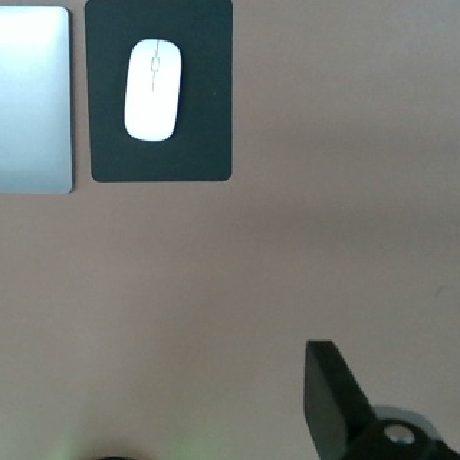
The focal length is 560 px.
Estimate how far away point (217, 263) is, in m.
0.673
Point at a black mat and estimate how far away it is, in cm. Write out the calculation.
Location: (200, 154)
Endpoints: (87, 90), (231, 88)
Size in pixels = sqrt((231 - 87)^2 + (90 - 88)^2) = 144 px
Physical size: about 16.3 cm
Distance = focal length * physical size / size in pixels = 560 * 16.3 / 144 = 63.4 cm
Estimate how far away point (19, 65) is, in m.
0.620
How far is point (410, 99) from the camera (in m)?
0.634
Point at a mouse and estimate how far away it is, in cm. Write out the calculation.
Location: (153, 89)
Endpoints: (147, 141), (157, 40)
Size in pixels = sqrt((157 - 147)^2 + (141 - 40)^2) = 101 px
Physical size: about 11.3 cm
Distance = focal length * physical size / size in pixels = 560 * 11.3 / 101 = 62.7 cm
